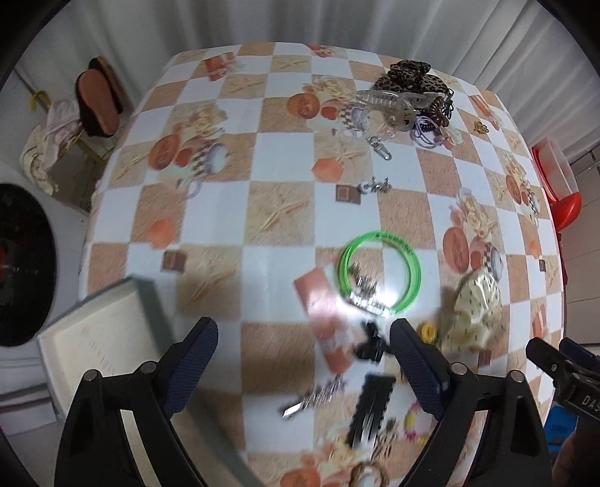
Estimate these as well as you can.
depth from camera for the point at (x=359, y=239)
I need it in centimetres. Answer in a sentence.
The point at (x=359, y=239) sits 20.8 centimetres from the camera.
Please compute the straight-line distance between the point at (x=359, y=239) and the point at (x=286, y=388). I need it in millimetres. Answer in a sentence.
Taking depth into account, the point at (x=359, y=239) and the point at (x=286, y=388) are 148 millimetres apart.
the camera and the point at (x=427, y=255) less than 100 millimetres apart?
No.
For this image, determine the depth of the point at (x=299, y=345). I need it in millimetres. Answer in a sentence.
From the lens, the point at (x=299, y=345) is about 184 millimetres away.
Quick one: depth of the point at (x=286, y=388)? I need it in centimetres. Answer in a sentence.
Along the camera's viewing axis, the point at (x=286, y=388) is 17.5 centimetres out.
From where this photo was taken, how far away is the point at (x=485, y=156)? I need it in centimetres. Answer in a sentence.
The distance from the camera to the point at (x=485, y=156) is 25.4 centimetres.
